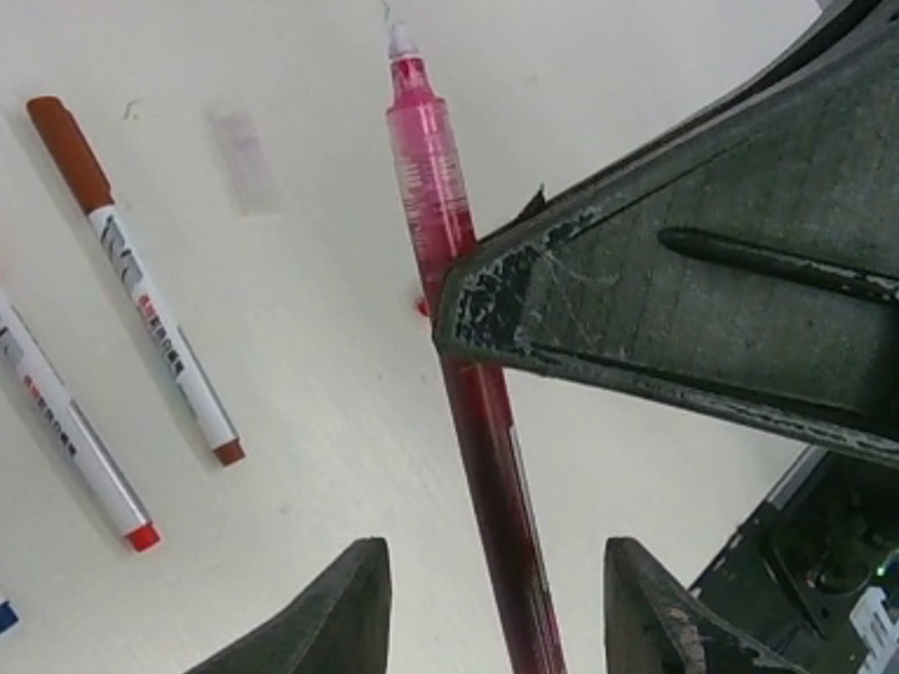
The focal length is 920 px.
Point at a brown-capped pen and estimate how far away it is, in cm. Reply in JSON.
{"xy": [66, 146], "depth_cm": 31.2}
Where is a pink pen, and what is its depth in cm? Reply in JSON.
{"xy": [433, 189], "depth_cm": 13.3}
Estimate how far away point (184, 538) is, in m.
0.318
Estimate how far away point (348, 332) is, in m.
0.372
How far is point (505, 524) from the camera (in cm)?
14.7
